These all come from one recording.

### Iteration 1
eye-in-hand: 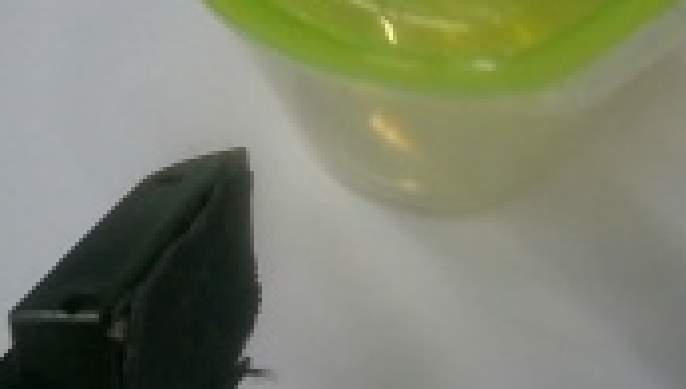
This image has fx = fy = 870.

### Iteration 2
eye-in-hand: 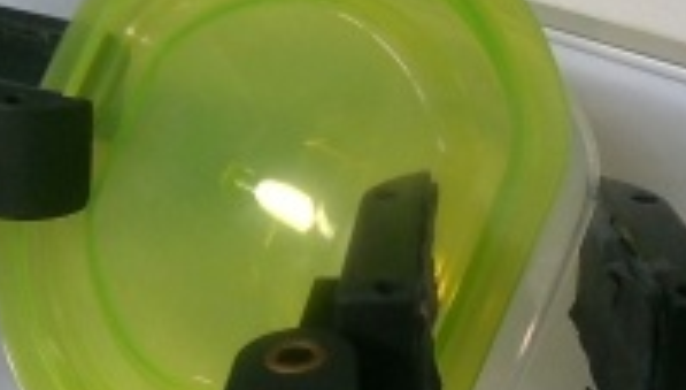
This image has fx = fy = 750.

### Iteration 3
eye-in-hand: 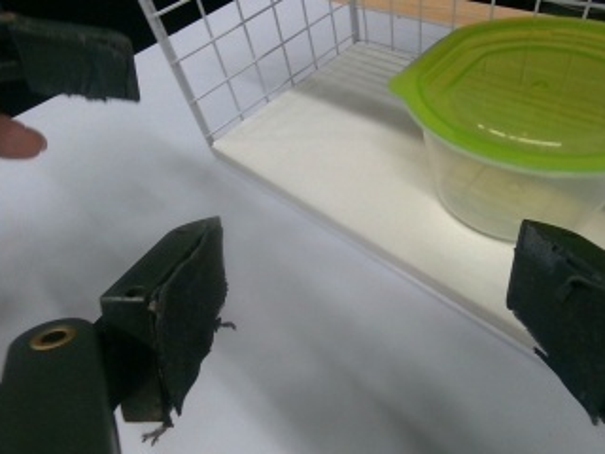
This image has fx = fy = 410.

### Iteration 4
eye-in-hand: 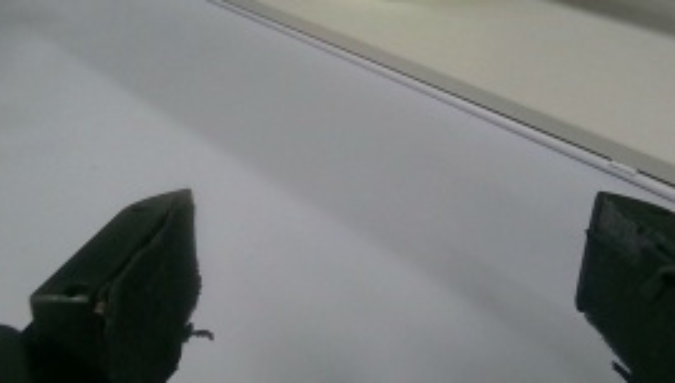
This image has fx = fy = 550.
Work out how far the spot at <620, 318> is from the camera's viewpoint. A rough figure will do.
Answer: about 3 inches
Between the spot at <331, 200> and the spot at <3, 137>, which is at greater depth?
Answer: the spot at <3, 137>
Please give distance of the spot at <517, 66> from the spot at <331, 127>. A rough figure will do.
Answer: about 3 inches
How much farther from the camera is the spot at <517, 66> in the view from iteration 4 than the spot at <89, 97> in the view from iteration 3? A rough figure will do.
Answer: 3 inches
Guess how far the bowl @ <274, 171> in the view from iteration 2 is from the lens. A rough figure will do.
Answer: about 5 inches
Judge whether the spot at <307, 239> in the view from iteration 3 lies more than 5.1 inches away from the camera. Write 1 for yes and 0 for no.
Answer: 1
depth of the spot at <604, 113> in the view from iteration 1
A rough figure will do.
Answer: about 8 inches
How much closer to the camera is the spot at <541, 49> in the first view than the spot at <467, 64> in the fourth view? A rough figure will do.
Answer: 4 inches
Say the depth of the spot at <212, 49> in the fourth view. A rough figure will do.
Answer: about 12 inches
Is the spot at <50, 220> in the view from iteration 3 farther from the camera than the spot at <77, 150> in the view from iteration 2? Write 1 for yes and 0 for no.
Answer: 1
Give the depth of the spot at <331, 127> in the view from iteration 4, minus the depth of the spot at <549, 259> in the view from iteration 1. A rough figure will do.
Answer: 3 inches
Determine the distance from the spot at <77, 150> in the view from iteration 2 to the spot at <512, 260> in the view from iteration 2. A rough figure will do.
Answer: about 3 inches
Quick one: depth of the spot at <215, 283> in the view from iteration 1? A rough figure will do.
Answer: about 3 inches
